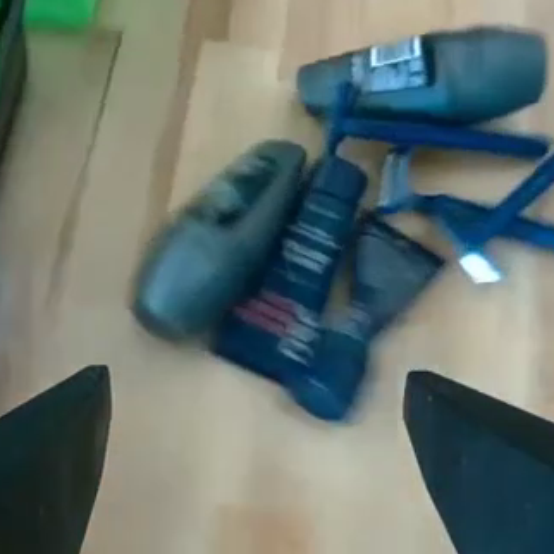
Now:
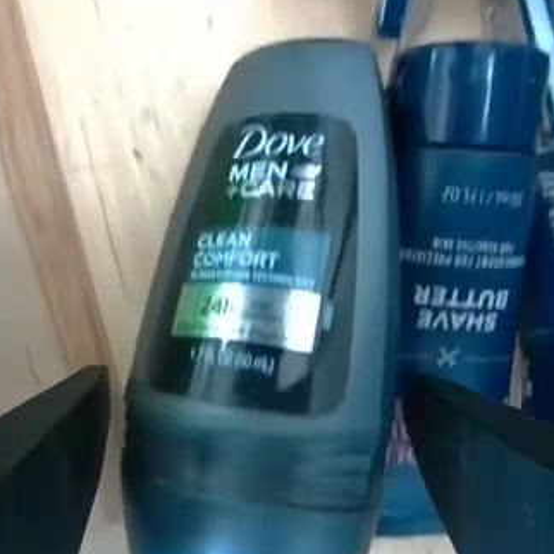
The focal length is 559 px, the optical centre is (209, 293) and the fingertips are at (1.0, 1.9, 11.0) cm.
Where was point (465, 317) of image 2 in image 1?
[306, 260]
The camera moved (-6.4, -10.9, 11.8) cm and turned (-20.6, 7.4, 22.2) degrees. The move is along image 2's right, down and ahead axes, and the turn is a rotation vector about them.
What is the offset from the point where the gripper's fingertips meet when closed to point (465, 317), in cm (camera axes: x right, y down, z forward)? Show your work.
Same point in image 1: (306, 260)
Lens distortion: small
Corrected for the turn = (306, 260) rotated by (20.6, -7.4, -22.2) degrees = (177, 27)
Parallax in y = 27 - 317 = -290 px
Pixels from centre = 27 - 293 = -266 px
Depth = (focal length × move down - pixels from centre × move ahead) / parallax = (559 × (-10.9) - (-266) × 11.8) / (-290) = (-6093.1 - (-3138.8)) / (-290) = -2954.3 / (-290) = 10.2 cm
Right of the camera = (x - centre x) × depth / focal length = (465 - 209) × 10.2 / 559 = 4.7 cm
Down from the camera = (y - centre y) × depth / focal length = (317 - 293) × 10.2 / 559 = 0.4 cm
Offset = (right, down, depth) - fingertips = (4.7, 0.4, 10.2) - (1.0, 1.9, 11.0) = (3.7, -1.5, -0.8) cm
Between the fingers? maybe
